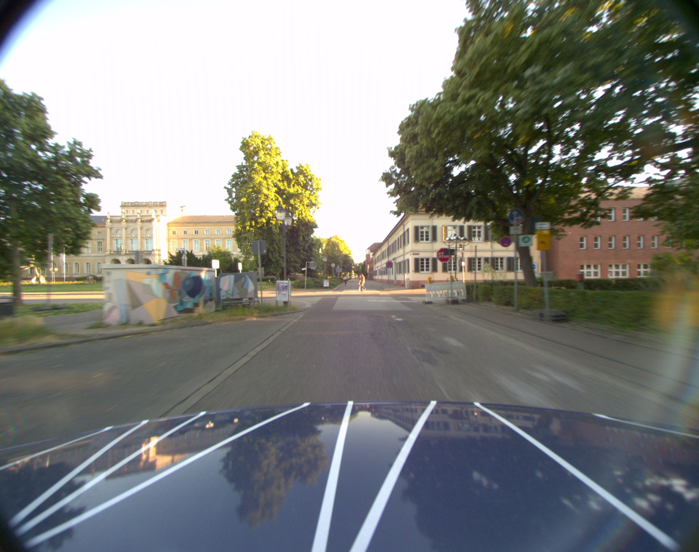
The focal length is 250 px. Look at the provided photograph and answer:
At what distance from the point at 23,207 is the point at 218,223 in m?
68.9

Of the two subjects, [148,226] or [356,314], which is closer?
[356,314]

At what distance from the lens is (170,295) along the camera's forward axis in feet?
24.6

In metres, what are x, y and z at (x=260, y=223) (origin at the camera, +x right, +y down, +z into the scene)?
(-11.92, -7.25, 32.51)

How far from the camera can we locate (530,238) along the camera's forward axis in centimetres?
1051

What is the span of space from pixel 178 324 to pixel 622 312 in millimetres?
11862

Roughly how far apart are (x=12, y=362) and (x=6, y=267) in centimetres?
1064

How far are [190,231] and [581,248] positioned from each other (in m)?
87.0

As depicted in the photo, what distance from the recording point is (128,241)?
231ft

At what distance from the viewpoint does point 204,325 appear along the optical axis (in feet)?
25.1

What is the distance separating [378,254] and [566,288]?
164ft

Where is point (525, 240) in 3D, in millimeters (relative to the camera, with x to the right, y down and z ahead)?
(6432, -1403, 9029)

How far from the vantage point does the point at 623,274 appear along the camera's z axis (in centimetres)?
2708

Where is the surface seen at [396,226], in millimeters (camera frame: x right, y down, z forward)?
(6277, -7234, 33824)

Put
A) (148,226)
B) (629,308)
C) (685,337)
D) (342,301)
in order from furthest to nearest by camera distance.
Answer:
(148,226), (342,301), (629,308), (685,337)

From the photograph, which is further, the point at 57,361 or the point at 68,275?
the point at 68,275

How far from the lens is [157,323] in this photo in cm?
699

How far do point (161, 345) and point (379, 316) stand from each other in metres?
6.96

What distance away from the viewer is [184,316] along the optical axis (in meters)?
8.10

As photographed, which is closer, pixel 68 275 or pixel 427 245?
pixel 427 245

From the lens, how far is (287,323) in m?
8.66

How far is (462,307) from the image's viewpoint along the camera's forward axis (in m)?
12.2

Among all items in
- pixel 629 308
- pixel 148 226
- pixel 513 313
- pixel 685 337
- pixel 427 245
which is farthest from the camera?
pixel 148 226
